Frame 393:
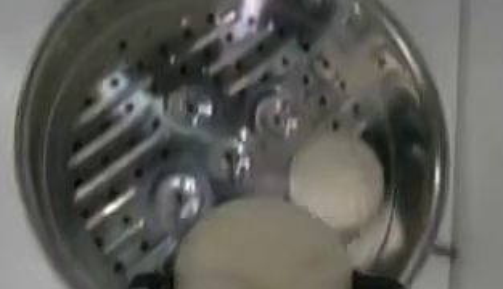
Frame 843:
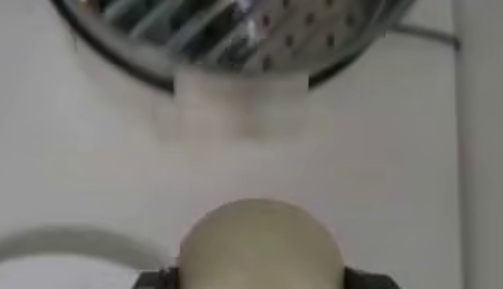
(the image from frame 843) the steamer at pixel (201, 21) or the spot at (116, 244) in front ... steamer at pixel (201, 21)
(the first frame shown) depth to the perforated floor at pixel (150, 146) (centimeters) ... 41
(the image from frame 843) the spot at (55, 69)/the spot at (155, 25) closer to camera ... spot at (155, 25)
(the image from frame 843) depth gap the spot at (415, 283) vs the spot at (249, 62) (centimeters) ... 14
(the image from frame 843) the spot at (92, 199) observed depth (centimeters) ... 49
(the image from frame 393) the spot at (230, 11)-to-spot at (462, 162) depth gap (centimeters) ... 18
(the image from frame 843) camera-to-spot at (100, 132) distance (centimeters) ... 51
